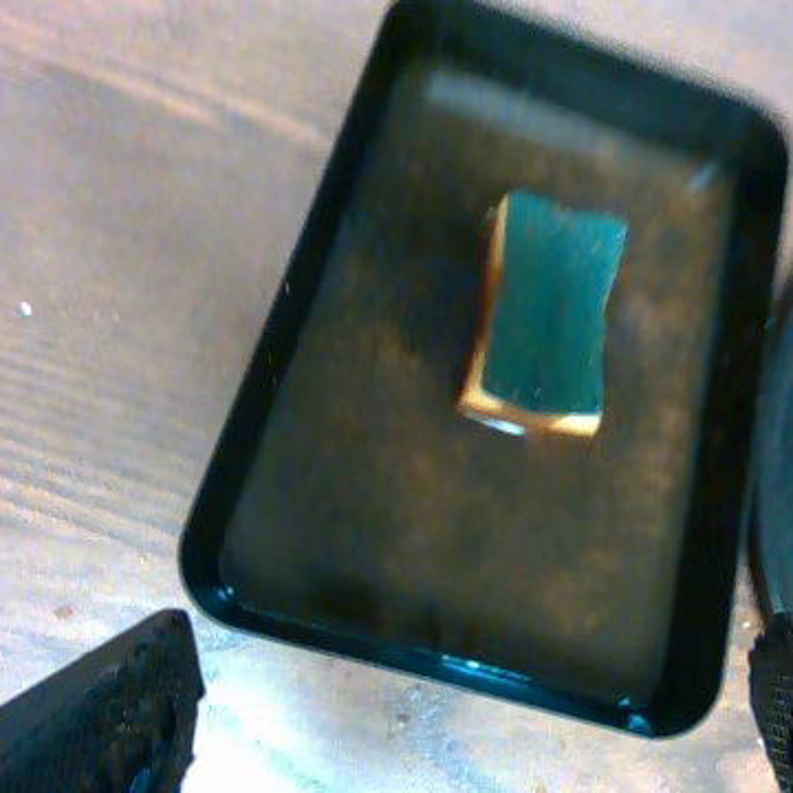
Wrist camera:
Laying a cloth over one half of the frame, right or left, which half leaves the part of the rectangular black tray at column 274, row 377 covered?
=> Left.
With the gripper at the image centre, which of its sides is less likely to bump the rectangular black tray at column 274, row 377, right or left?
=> Right.
